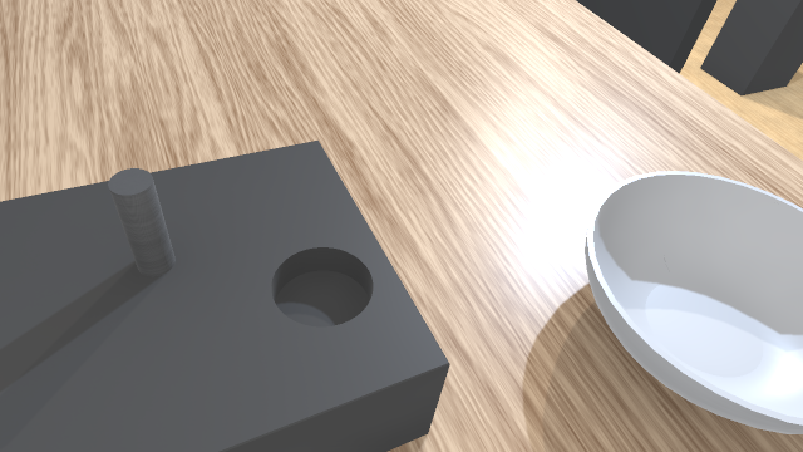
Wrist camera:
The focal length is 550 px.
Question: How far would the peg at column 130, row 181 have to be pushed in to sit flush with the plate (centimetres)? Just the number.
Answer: 4.1

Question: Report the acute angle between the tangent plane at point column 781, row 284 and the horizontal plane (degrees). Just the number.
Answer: 42

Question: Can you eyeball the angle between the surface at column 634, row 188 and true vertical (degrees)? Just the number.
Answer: 15

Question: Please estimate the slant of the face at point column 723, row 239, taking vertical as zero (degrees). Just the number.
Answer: 45

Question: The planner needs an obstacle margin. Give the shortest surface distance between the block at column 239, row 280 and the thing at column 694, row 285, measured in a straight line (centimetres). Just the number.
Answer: 8.3

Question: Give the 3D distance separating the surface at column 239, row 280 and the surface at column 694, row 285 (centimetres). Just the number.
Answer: 24.2

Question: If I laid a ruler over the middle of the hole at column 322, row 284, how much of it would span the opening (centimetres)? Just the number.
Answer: 3.9

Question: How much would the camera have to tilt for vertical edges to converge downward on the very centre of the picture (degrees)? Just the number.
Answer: 45

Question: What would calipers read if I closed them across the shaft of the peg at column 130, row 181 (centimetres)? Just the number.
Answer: 1.4

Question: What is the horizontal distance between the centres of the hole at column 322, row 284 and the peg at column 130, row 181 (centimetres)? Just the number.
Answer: 6.4

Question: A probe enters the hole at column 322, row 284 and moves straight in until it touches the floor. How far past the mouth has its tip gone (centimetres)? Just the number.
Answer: 1.5

